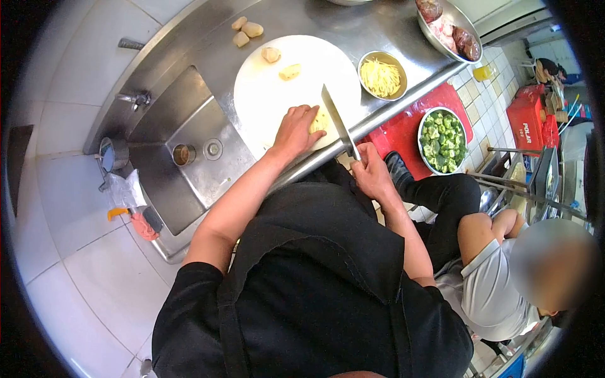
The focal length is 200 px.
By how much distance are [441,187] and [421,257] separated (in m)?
0.248

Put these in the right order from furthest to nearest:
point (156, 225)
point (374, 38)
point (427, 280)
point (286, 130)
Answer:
1. point (156, 225)
2. point (374, 38)
3. point (286, 130)
4. point (427, 280)

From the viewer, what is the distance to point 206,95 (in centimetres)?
85.9

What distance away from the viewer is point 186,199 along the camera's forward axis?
91.5 centimetres

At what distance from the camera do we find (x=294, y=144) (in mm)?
442

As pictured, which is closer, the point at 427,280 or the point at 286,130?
the point at 427,280

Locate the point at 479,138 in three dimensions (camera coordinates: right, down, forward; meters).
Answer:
(1.779, -0.412, 1.325)

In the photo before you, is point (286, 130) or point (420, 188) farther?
point (420, 188)

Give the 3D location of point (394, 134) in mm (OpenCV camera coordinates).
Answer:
(440, -216, 850)

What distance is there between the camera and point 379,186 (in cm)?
37.9

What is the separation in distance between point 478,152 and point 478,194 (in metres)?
1.599

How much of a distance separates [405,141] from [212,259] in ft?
3.011

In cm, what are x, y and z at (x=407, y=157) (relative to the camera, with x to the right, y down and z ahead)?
(50.0, -10.3, 83.9)

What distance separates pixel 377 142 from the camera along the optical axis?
0.859m

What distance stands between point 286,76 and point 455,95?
3.262ft

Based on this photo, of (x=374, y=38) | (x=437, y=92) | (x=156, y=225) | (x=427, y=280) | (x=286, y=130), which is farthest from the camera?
(x=437, y=92)

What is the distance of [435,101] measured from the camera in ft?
2.669

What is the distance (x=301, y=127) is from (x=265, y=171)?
134 millimetres

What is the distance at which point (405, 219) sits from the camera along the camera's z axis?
374 millimetres

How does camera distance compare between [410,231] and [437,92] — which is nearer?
[410,231]

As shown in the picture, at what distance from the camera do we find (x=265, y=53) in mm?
446

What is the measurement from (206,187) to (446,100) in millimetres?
1447

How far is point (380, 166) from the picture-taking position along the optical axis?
39.5cm
